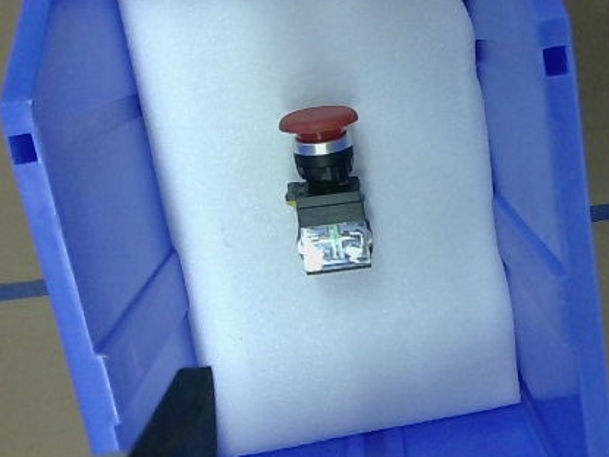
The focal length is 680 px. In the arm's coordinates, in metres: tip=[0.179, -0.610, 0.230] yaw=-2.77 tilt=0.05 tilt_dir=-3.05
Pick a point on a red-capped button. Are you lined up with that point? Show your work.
Red-capped button: pixel (323, 124)
Going straight down, the gripper lands at: (385, 198)
Error right in the image ≈ -0.030 m
Error up in the image ≈ 0.043 m
Image right, in the arm's axes = (cos(yaw), sin(yaw)) = (cos(-2.77), sin(-2.77)) = (-0.932, -0.363)
Image up, in the arm's axes = (-sin(yaw), cos(yaw)) = (0.363, -0.932)
Move = error right × image right + error up × image up = -0.030 × (-0.932, -0.363) + 0.043 × (0.363, -0.932) = (0.044, -0.029) m
New position = tip + move = (0.179, -0.610) + (0.044, -0.029) = (0.223, -0.639) m
Distance to move = √(0.044² + (-0.029)²) = 0.053 m
Lined up (within 0.02 m)? 0.053 ≥ 0.02, so no
